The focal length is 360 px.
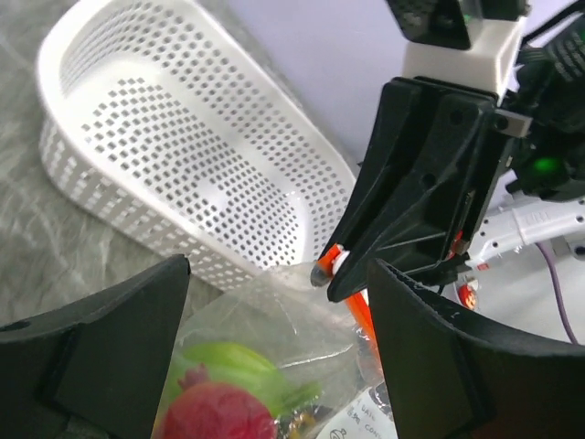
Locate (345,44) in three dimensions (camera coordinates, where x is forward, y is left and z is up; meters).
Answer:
(0.646, -0.100, 0.322)

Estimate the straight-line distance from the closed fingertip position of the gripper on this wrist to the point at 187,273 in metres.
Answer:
0.038

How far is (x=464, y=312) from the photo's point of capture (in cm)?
9.0

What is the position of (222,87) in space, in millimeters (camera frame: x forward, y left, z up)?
(404, 78, 152)

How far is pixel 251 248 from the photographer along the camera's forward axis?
0.399 meters

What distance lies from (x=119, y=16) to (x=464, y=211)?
30.3 centimetres

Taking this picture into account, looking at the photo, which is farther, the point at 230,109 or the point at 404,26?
the point at 230,109

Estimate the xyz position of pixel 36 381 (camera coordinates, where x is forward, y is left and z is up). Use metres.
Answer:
(0.062, 0.045, -0.028)

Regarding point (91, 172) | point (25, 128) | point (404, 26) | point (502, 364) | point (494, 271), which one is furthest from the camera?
point (494, 271)

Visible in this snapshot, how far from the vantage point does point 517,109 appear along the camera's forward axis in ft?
0.735

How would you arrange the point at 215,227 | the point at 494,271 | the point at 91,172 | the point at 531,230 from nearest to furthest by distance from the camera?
the point at 91,172 → the point at 215,227 → the point at 531,230 → the point at 494,271

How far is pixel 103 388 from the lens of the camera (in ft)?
0.278

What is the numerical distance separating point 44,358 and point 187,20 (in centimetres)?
36.8

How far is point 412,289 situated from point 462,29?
13.7 centimetres

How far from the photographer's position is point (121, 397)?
0.093 meters

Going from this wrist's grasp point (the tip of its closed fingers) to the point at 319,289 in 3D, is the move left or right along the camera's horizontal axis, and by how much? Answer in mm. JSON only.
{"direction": "right", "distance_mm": 23}

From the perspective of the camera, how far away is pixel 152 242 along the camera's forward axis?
0.924 ft

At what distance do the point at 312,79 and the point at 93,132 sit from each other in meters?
0.494

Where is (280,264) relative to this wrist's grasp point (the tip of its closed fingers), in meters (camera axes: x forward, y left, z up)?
(0.277, 0.007, -0.033)

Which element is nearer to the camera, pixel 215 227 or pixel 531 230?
pixel 215 227

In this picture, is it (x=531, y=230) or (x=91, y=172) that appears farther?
(x=531, y=230)

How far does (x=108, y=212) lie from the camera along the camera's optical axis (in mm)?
259

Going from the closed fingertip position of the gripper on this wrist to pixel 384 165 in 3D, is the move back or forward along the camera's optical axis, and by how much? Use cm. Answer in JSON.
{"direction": "forward", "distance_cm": 4.8}

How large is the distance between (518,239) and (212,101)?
0.443 metres

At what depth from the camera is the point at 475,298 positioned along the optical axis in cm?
99.4

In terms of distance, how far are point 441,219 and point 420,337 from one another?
5.20 inches

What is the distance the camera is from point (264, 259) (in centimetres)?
40.9
